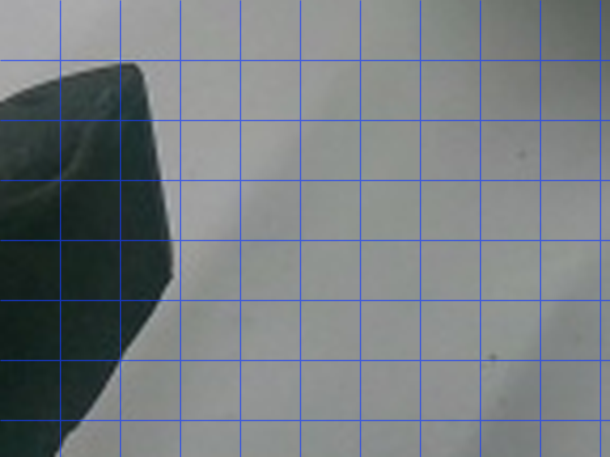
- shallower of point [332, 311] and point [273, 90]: point [332, 311]
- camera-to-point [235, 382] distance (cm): 15.7
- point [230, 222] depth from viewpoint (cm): 17.1
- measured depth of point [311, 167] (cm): 17.0
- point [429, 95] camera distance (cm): 16.7
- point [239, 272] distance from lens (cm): 16.5
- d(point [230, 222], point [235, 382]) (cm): 2.9
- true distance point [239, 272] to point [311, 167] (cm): 2.2
